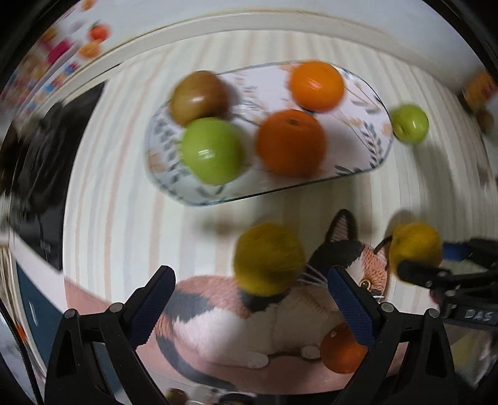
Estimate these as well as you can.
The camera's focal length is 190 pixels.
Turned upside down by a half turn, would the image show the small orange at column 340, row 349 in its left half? yes
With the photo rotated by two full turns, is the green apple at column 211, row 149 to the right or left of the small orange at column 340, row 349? left
